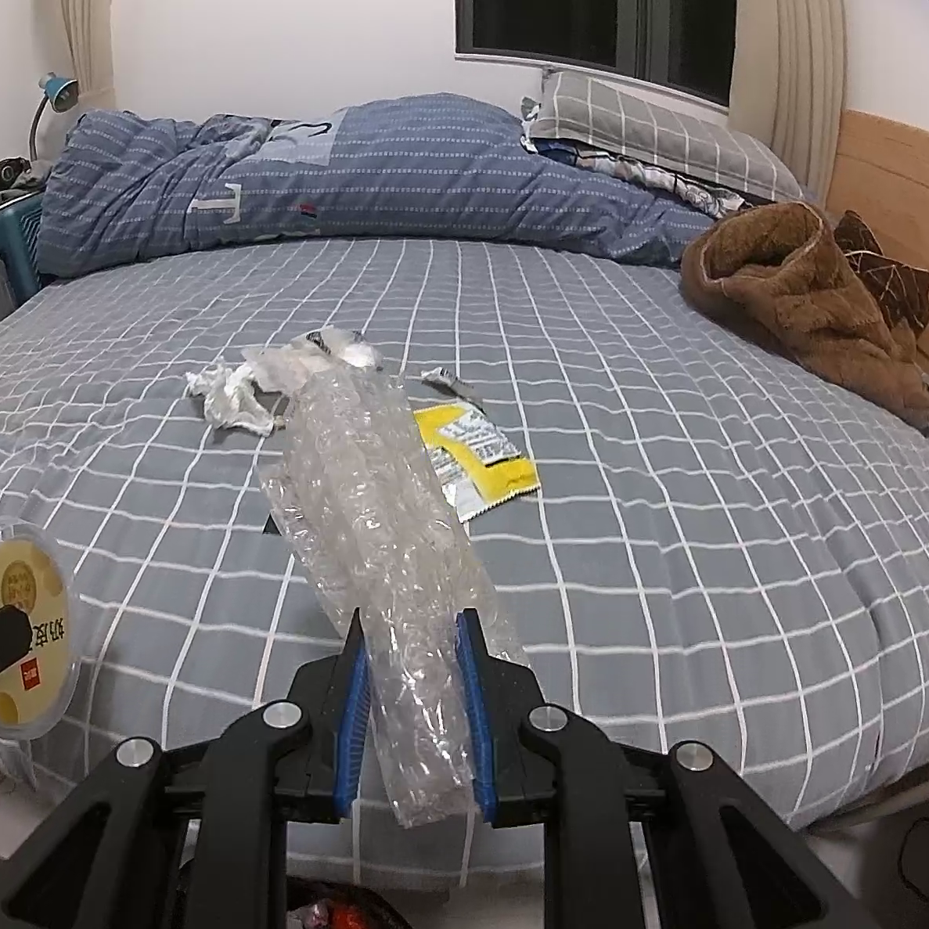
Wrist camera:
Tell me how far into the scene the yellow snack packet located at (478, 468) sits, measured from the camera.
~0.306 metres.
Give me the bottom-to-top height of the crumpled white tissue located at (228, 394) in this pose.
~0.045 metres.
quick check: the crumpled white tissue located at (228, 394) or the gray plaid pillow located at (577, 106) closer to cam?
The crumpled white tissue.
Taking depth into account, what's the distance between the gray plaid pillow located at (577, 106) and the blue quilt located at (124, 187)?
~0.954 metres.
